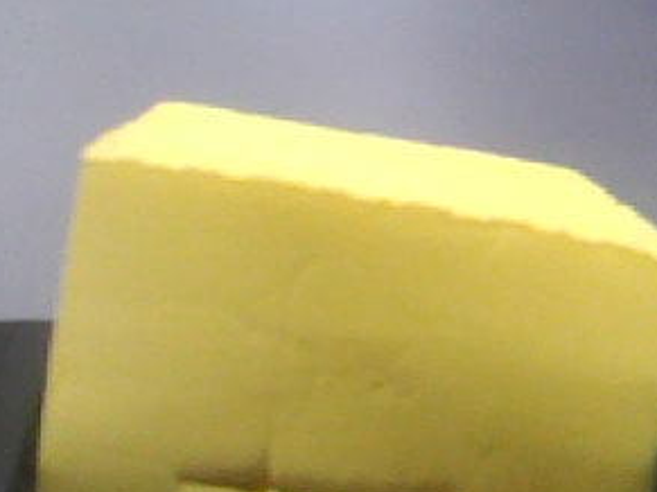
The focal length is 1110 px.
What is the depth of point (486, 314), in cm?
9.0
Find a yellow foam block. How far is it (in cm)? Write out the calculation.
Position in the image: (371, 378)
Opposite edges: (51, 373), (654, 474)
Apparent size = sqrt((654 - 51)^2 + (474 - 373)^2) = 611 px
True size ≈ 5.0 cm
Depth = focal length * true size / apparent size = 1110 * 5.0 / 611 = 9.1 cm
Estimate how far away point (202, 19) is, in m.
1.679
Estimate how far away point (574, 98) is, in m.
1.697
